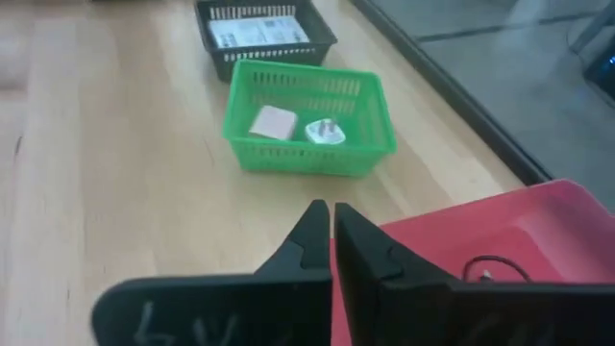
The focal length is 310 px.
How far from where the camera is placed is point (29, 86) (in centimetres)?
33.3

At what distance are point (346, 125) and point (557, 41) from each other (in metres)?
3.150

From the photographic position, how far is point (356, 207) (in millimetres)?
300

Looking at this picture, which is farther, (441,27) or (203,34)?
(441,27)

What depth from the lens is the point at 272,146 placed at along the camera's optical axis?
0.870ft

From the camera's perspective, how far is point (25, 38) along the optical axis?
1.241 feet

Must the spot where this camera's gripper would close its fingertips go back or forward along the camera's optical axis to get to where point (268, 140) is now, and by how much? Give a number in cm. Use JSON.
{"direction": "forward", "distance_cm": 15.2}

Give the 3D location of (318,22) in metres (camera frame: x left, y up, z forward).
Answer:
(-0.016, 0.197, 0.410)

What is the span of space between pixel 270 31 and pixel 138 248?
298mm

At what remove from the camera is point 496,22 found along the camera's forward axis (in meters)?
2.605

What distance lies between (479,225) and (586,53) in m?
2.990

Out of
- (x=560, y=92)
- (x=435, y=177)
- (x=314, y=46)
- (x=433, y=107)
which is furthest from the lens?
(x=560, y=92)

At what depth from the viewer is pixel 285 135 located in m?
0.304

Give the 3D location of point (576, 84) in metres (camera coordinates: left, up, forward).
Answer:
(-1.900, 0.618, 2.176)

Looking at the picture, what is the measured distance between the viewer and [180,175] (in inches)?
11.54

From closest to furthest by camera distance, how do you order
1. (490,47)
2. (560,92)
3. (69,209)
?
(69,209)
(560,92)
(490,47)

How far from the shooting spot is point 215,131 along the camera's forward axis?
13.12 inches

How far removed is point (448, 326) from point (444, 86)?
0.442 meters

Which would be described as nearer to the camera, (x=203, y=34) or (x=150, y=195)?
(x=150, y=195)

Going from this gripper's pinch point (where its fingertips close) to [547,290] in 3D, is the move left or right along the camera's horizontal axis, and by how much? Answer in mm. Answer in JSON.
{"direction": "right", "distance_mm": 18}

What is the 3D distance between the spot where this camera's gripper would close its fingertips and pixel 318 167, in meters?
0.194

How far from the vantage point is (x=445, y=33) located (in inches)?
92.46

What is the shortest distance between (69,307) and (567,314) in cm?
27.5

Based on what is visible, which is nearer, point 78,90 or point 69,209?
point 69,209

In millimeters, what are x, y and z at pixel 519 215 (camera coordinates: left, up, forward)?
(-204, -42, 296)

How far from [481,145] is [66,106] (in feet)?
1.548

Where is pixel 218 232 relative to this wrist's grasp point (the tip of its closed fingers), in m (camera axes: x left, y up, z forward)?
(0.085, -0.033, 0.155)
